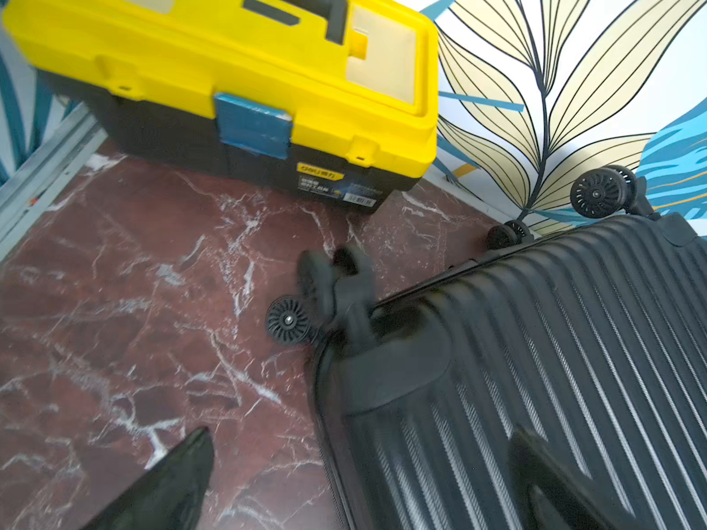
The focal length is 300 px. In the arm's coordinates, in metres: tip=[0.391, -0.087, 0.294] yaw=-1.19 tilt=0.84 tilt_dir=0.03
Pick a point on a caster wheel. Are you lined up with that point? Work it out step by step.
Caster wheel: pixel (288, 322)
Going straight down, the gripper lands at: (274, 388)
Error right in the picture ≈ 0.010 m
Error up in the picture ≈ 0.071 m
Picture right, in the arm's axes = (cos(yaw), sin(yaw)) = (cos(-1.19), sin(-1.19)) = (0.372, -0.928)
Picture up, in the arm's axes = (-sin(yaw), cos(yaw)) = (0.928, 0.372)
Move = error right × picture right + error up × picture up = 0.010 × (0.372, -0.928) + 0.071 × (0.928, 0.372) = (0.070, 0.017) m
Goal = tip + move = (0.391, -0.087) + (0.070, 0.017) = (0.461, -0.070) m
Distance to move = √(0.070² + 0.017²) = 0.072 m
Lined up (within 0.02 m)? 0.072 ≥ 0.02, so no
